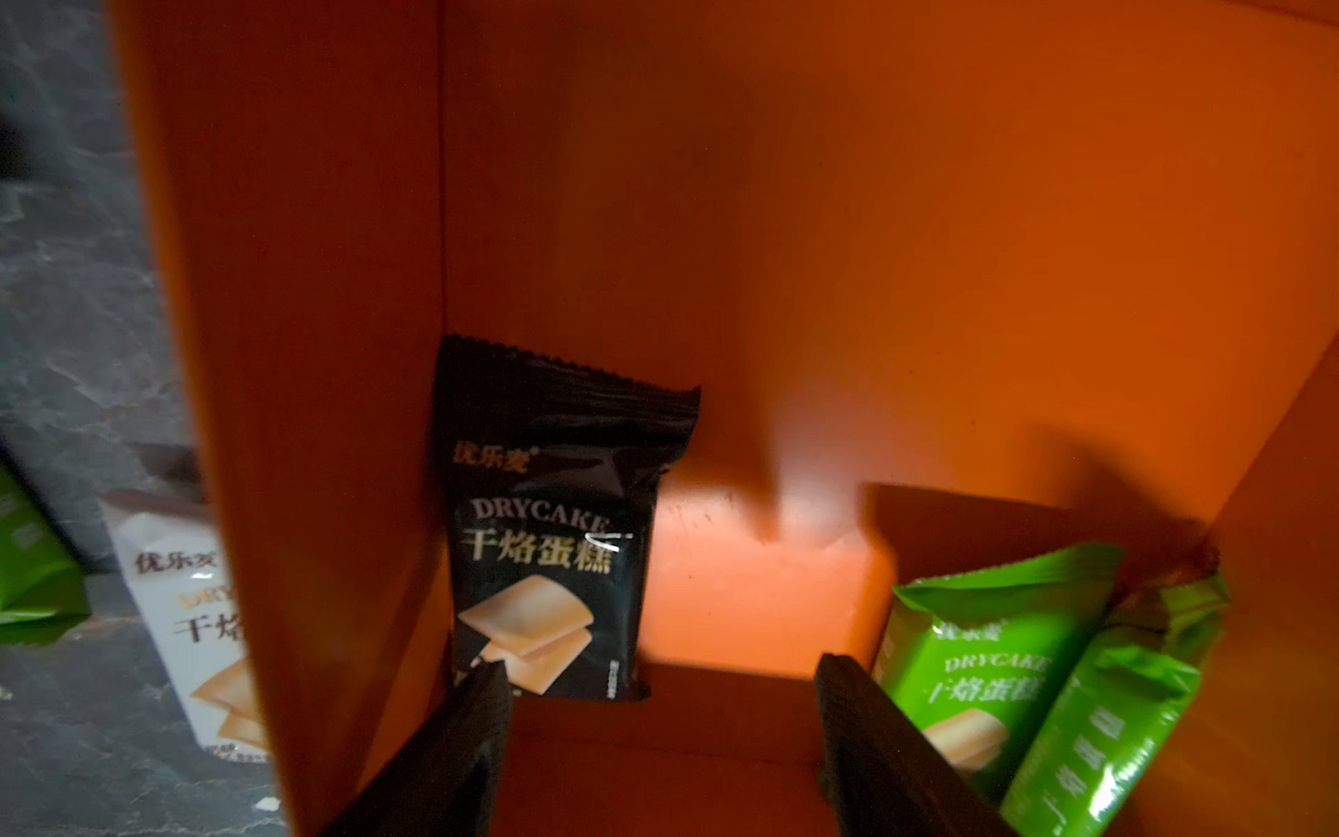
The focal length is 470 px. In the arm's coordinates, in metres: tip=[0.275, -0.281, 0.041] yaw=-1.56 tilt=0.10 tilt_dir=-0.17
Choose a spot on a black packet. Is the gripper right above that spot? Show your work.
Black packet: pixel (560, 440)
Spot straight below the gripper: (663, 586)
Gap right in the picture ≈ -0.022 m
Gap up in the picture ≈ 0.042 m
Picture right, in the arm's axes = (cos(yaw), sin(yaw)) = (cos(-1.56), sin(-1.56)) = (0.011, -1.000)
Picture up, in the arm's axes = (-sin(yaw), cos(yaw)) = (1.000, 0.011)
Move = gap right · picture right + gap up · picture up = -0.022 · (0.011, -1.000) + 0.042 · (1.000, 0.011) = (0.042, 0.022) m
Target = tip + move = (0.275, -0.281) + (0.042, 0.022) = (0.317, -0.259) m
Length of the move = √(0.042² + 0.022²) = 0.047 m
Lined up (within 0.02 m)? 0.047 ≥ 0.02, so no
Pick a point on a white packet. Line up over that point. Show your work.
White packet: pixel (164, 536)
Spot straight below the gripper: (663, 586)
Gap right in the picture ≈ -0.108 m
Gap up in the picture ≈ 0.022 m
Picture right, in the arm's axes = (cos(yaw), sin(yaw)) = (cos(-1.56), sin(-1.56)) = (0.011, -1.000)
Picture up, in the arm's axes = (-sin(yaw), cos(yaw)) = (1.000, 0.011)
Move = gap right · picture right + gap up · picture up = -0.108 · (0.011, -1.000) + 0.022 · (1.000, 0.011) = (0.021, 0.108) m
Target = tip + move = (0.275, -0.281) + (0.021, 0.108) = (0.296, -0.173) m
Length of the move = √(0.021² + 0.108²) = 0.110 m
Lined up already (within 0.02 m)? 0.110 ≥ 0.02, so no
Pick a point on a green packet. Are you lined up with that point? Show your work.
Green packet: pixel (1132, 687)
Spot straight below the gripper: (663, 586)
Gap right in the picture ≈ 0.091 m
Gap up in the picture ≈ 0.001 m
Picture right, in the arm's axes = (cos(yaw), sin(yaw)) = (cos(-1.56), sin(-1.56)) = (0.011, -1.000)
Picture up, in the arm's axes = (-sin(yaw), cos(yaw)) = (1.000, 0.011)
Move = gap right · picture right + gap up · picture up = 0.091 · (0.011, -1.000) + 0.001 · (1.000, 0.011) = (0.002, -0.091) m
Target = tip + move = (0.275, -0.281) + (0.002, -0.091) = (0.277, -0.372) m
Length of the move = √(0.002² + (-0.091)²) = 0.091 m
Lined up (within 0.02 m)? 0.091 ≥ 0.02, so no
